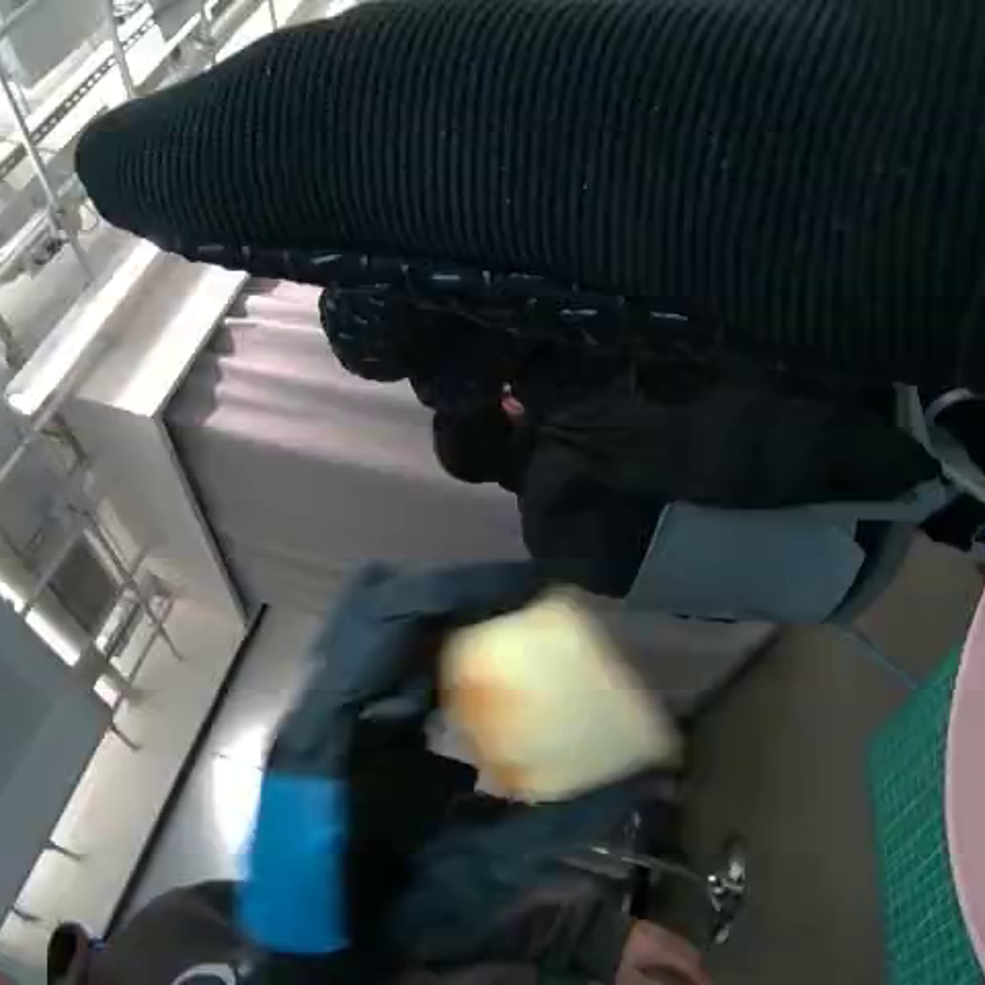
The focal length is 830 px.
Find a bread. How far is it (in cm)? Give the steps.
Location: (542, 692)
Endpoints: (519, 613), (587, 789)
Apparent size = √((587 − 519)² + (789 − 613)²) = 189 px
Actual size ≈ 4.7 cm
Depth = focal length × actual size ÷ apparent size = 830 × 4.7 ÷ 189 = 20.6 cm
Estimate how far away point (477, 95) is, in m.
0.069
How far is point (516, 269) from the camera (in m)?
0.074
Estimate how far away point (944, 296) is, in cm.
6.0
